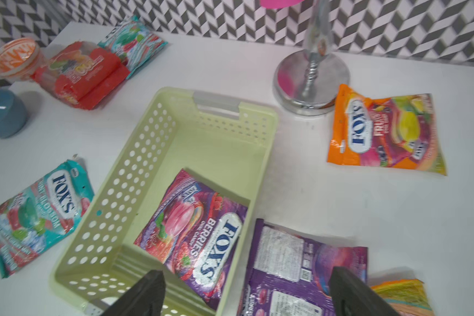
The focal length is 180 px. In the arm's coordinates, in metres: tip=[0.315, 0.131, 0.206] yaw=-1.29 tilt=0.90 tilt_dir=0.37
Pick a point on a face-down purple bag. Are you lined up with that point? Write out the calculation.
Face-down purple bag: pixel (285, 271)
Going straight down, the gripper lands at: (252, 267)
Gap right in the picture ≈ 0.044 m
Gap up in the picture ≈ -0.005 m
Picture right, in the arm's axes = (cos(yaw), sin(yaw)) = (cos(-1.29), sin(-1.29)) = (0.277, -0.961)
Picture up, in the arm's axes = (-sin(yaw), cos(yaw)) = (0.961, 0.277)
Move = gap right · picture right + gap up · picture up = 0.044 · (0.277, -0.961) + (-0.005) · (0.961, 0.277) = (0.007, -0.044) m
Goal = tip + move = (0.315, 0.131) + (0.007, -0.044) = (0.322, 0.087) m
Length of the move = √(0.007² + (-0.044)²) = 0.045 m
Lined up (within 0.02 m)? 0.045 ≥ 0.02, so no
